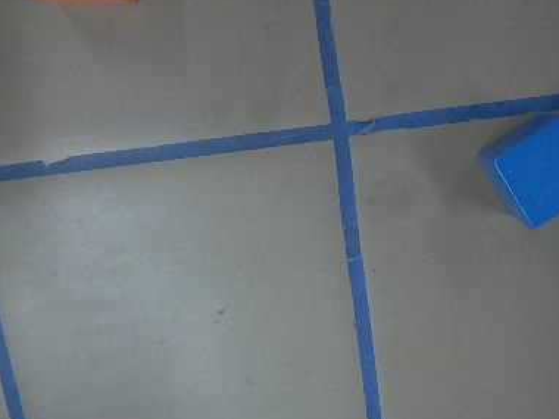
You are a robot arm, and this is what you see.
Prompt: camera to the spot at pixel x=155, y=399 distance pls
Response: approx. 478 millimetres

Prompt: Tell me how far into the scene the spot at pixel x=414, y=40 sits, measured from the camera.
Response: approx. 425 millimetres

Prompt: How far is the spot at pixel x=30, y=277 from where the picture was taken?
Response: approx. 473 millimetres

Prompt: I want to know how far the spot at pixel x=65, y=160 is from the camera.
Response: approx. 459 millimetres

Prompt: Is the gap between the camera and the spot at pixel x=111, y=366 smaller than 200 millimetres? Write 1 for yes and 0 for no.
Response: 0

Prompt: Let me know the depth of the spot at pixel x=133, y=306.
Response: approx. 469 millimetres

Prompt: Along the viewing direction, how far away is the spot at pixel x=511, y=112?
Response: approx. 425 millimetres

Prompt: Give the 3D distance separating the spot at pixel x=511, y=112 and the spot at pixel x=111, y=366.
Response: approx. 316 millimetres

